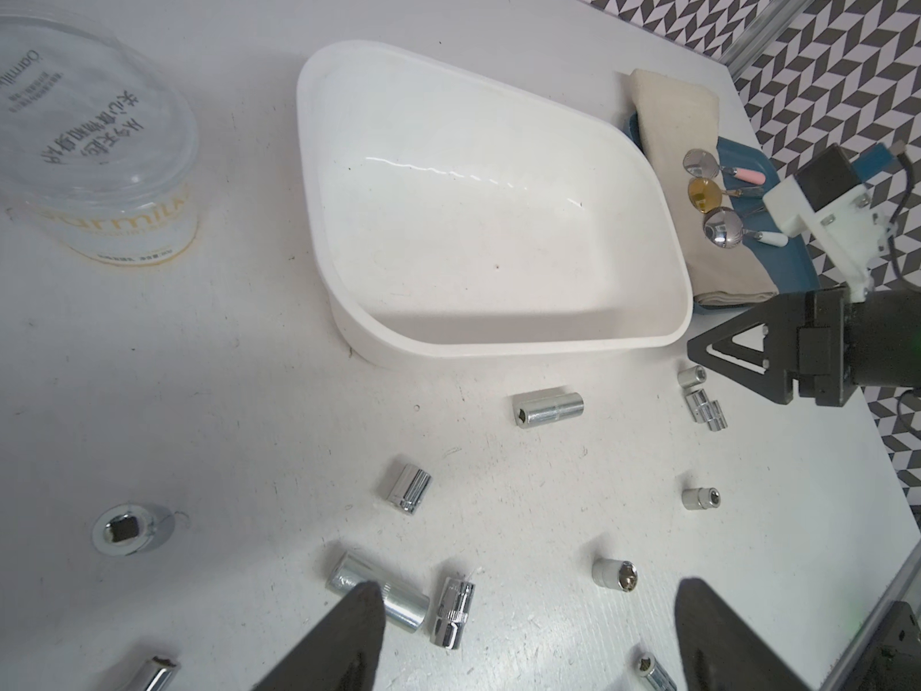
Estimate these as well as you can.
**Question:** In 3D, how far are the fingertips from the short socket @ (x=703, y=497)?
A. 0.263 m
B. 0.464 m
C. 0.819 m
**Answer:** A

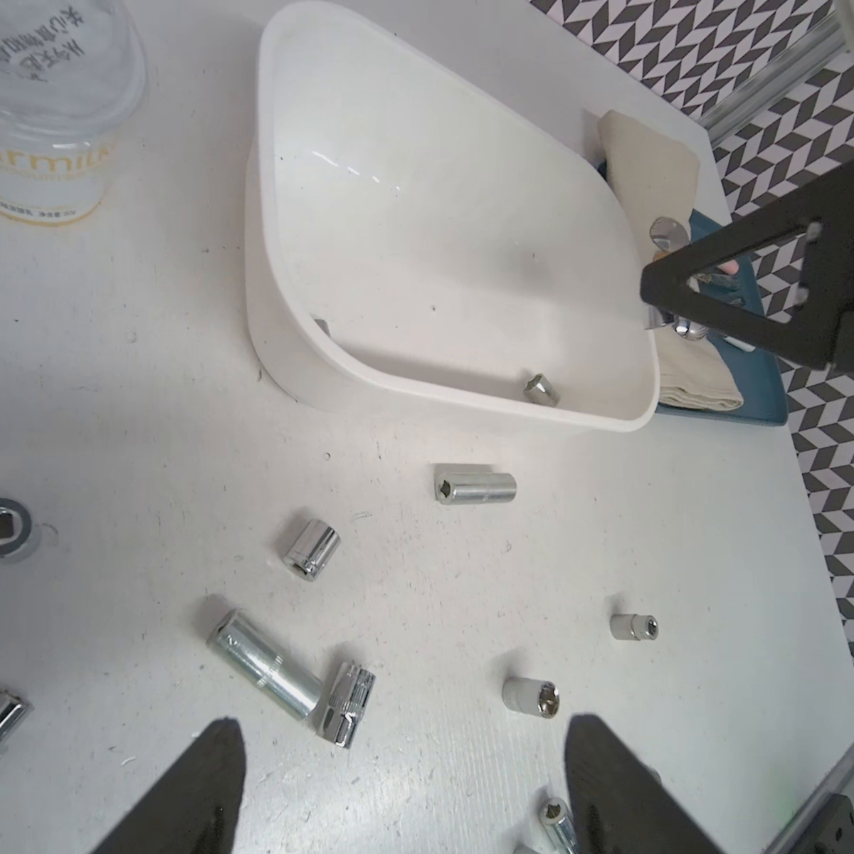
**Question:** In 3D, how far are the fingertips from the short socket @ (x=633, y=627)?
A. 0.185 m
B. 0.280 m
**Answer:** B

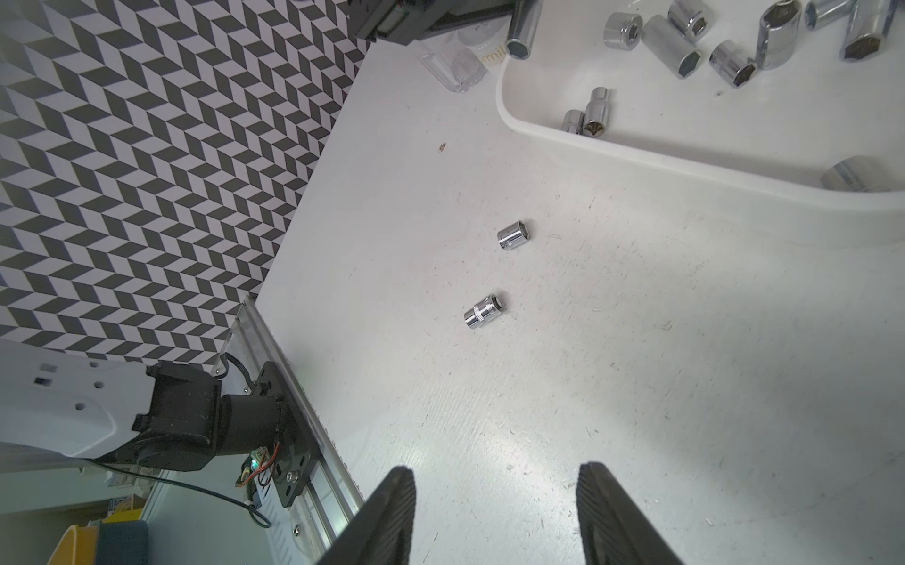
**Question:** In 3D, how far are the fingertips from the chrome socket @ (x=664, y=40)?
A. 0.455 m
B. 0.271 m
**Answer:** B

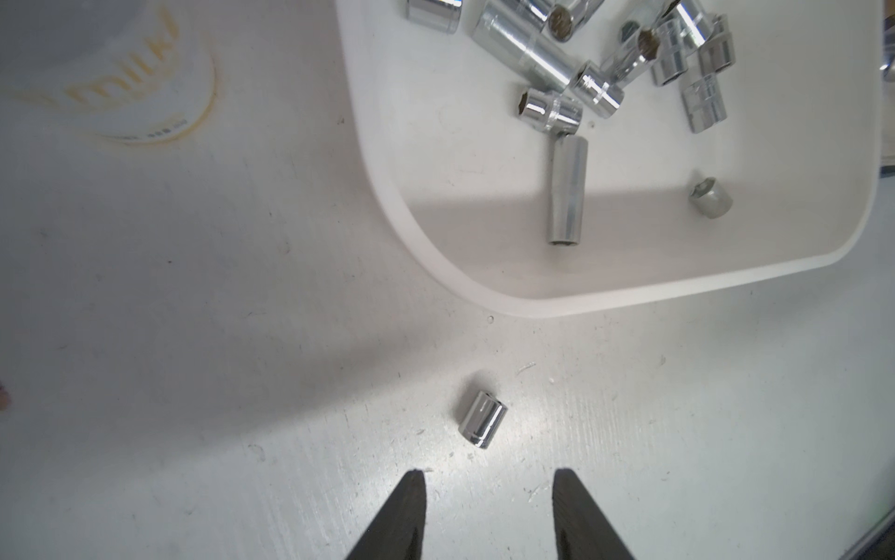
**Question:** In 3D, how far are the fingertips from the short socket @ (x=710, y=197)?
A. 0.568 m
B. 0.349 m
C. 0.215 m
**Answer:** C

